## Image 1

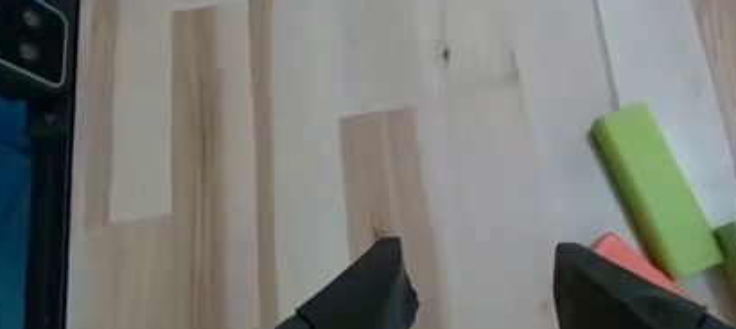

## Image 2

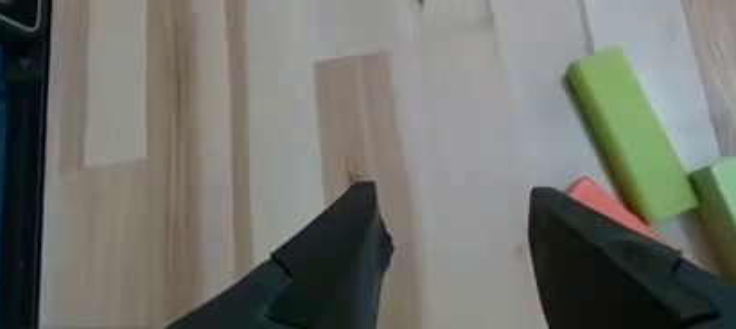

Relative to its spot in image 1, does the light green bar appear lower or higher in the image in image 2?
higher
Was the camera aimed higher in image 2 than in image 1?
no
